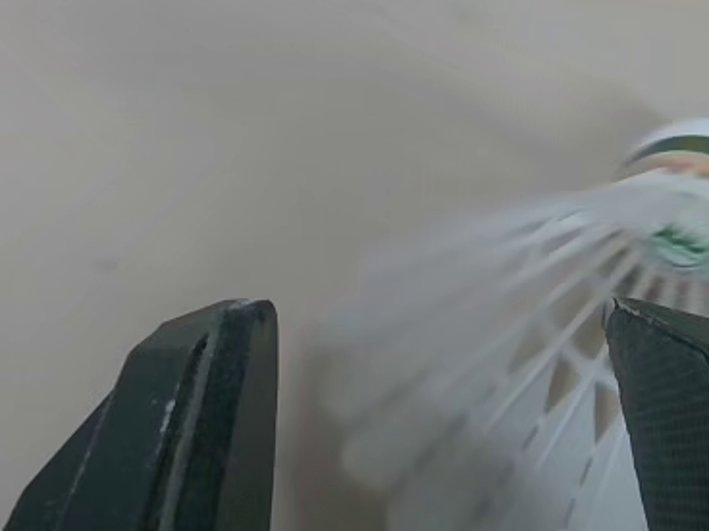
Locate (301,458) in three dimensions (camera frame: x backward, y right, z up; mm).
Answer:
(-102, -7, -26)

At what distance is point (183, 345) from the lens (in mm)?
79

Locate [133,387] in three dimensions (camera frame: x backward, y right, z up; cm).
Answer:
(-7.1, -2.1, -1.2)

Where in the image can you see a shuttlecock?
(654, 291)

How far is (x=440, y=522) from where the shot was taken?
100 mm

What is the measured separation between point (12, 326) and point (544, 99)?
102 mm

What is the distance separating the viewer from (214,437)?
0.221ft

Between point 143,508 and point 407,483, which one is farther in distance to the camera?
point 407,483

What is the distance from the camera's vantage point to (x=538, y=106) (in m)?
0.14

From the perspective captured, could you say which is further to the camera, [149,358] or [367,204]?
[367,204]

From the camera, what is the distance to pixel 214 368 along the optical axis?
0.08 meters

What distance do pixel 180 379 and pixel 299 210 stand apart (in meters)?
0.06

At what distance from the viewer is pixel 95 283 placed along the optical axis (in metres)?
0.11

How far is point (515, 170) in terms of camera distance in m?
0.13

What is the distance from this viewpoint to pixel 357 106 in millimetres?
139

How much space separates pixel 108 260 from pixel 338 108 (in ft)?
0.16

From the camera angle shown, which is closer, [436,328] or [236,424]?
[236,424]

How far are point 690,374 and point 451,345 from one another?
41 mm
